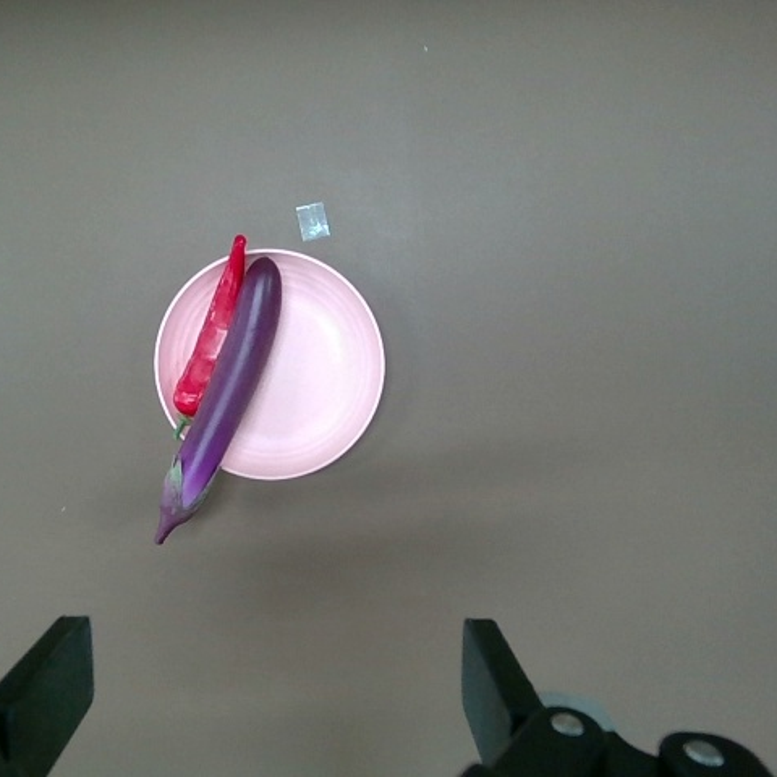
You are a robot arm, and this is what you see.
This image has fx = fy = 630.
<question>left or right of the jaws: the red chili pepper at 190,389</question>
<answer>left</answer>
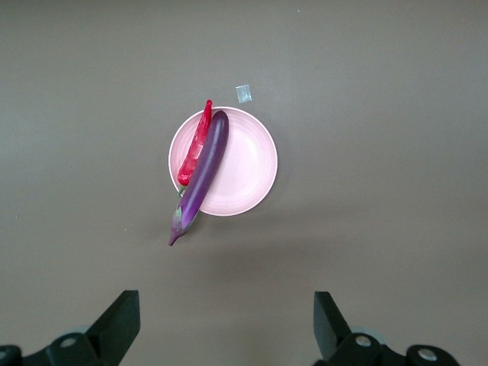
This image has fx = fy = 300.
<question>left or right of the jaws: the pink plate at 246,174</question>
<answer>right</answer>
